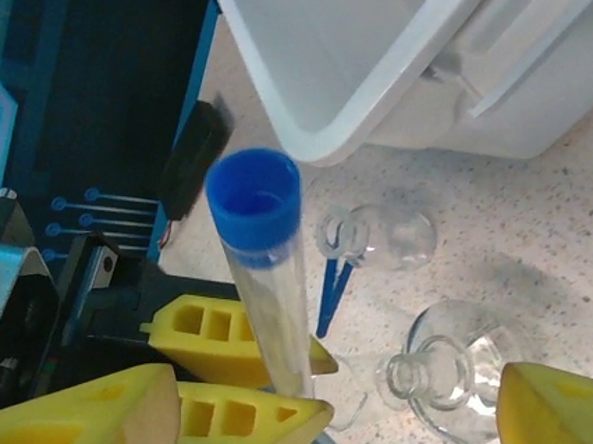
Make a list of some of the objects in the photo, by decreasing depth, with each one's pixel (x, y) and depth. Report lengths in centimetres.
black plastic object: [205, 134], 63.6 cm
clear glass flask: [382, 237], 37.2 cm
black plastic object: [71, 283], 19.8 cm

